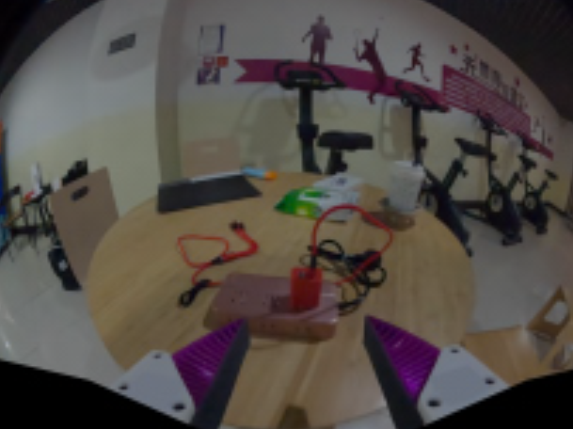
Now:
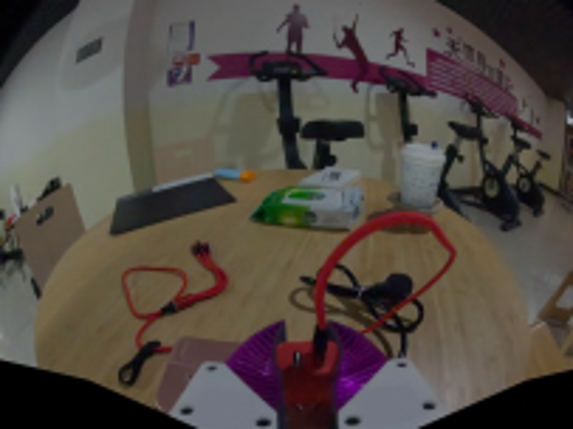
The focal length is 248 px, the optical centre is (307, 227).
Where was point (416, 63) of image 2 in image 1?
[432, 78]
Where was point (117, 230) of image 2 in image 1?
[163, 209]
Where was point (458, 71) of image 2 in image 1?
[473, 88]
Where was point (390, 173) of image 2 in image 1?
hidden
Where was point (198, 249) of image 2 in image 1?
[235, 226]
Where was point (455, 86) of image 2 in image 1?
[470, 102]
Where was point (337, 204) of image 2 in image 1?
[338, 203]
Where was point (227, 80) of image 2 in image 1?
[252, 84]
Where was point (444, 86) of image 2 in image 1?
[459, 102]
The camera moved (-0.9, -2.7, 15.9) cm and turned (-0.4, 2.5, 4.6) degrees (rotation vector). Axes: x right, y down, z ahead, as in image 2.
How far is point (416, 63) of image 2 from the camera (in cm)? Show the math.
Match in image 1: (432, 78)
Lens distortion: too large to triangulate
Depth ≈ 198.2 cm
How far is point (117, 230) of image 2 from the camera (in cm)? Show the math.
Match in image 1: (163, 209)
Lens distortion: too large to triangulate
Depth ≈ 41.4 cm
